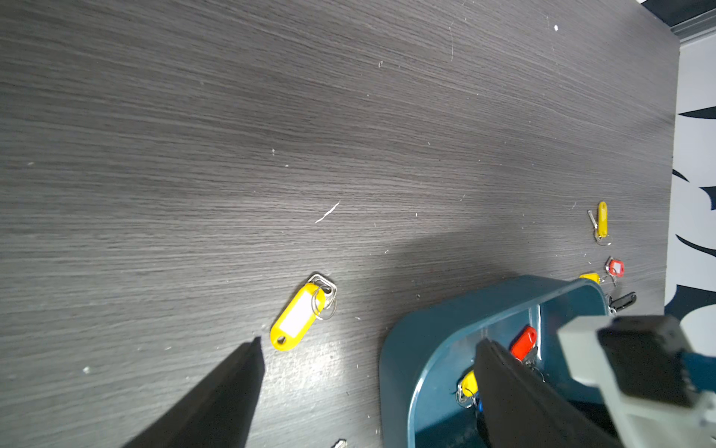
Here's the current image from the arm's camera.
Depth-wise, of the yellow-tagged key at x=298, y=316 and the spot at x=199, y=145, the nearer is the spot at x=199, y=145.
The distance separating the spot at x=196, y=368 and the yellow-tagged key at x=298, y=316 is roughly 0.068 m.
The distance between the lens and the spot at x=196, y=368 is 0.160 m.
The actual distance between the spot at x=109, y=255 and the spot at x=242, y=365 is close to 0.122 m.
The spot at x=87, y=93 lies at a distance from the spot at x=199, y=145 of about 0.056 m.
